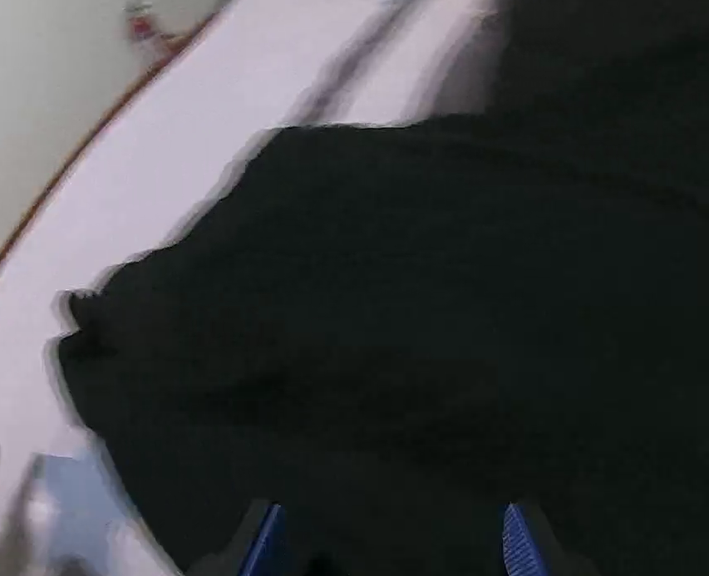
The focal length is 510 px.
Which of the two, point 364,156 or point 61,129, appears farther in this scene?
point 61,129

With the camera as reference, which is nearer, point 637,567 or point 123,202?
point 637,567

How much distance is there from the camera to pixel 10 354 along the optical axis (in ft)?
1.159

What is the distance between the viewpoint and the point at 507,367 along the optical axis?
198mm

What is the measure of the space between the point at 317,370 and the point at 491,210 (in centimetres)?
12.0

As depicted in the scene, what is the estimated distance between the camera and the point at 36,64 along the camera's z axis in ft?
4.539

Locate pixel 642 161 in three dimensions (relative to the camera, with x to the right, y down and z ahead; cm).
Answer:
(15.4, -7.5, 24.4)

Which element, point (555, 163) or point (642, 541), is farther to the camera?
point (555, 163)

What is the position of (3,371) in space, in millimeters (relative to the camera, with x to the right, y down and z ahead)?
(-288, 53, 345)

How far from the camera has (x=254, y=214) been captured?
31.9cm

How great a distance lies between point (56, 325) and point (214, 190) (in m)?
0.158

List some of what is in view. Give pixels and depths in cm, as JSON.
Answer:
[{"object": "black shirt", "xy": [434, 300], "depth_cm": 23.2}]

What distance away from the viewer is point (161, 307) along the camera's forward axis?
0.295 meters

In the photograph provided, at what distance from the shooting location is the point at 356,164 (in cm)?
31.5

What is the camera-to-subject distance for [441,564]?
160 millimetres

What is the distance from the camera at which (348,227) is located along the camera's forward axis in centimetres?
28.1

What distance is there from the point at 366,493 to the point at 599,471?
0.089 meters

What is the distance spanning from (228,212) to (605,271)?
23.3 centimetres
